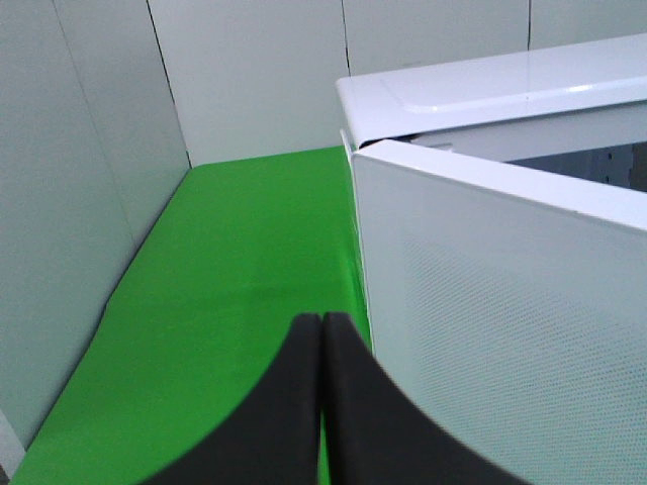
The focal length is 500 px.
How far is the point at (57, 370) from the point at (535, 438) in centimeters?
Answer:
47.0 centimeters.
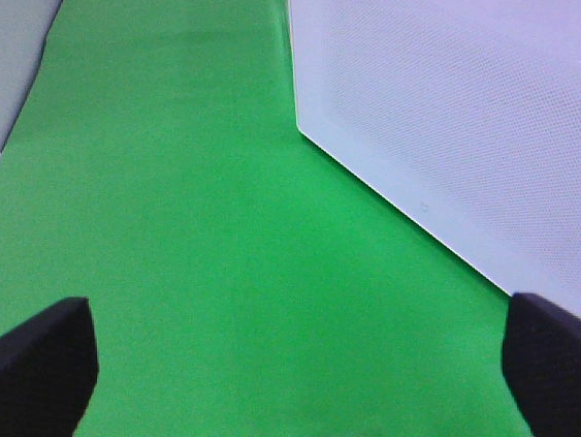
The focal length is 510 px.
How far is the point at (167, 170) from the point at (401, 81) in centimeters?
Answer:
26.6 centimeters.
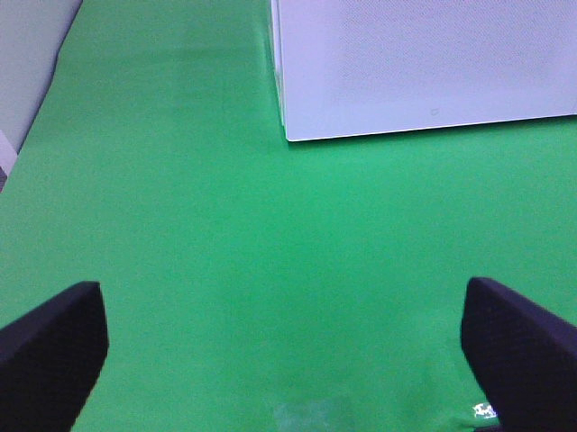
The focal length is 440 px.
How far is the point at (105, 410) from the point at (57, 391) in centimeters?
Answer:
30.4 centimeters.
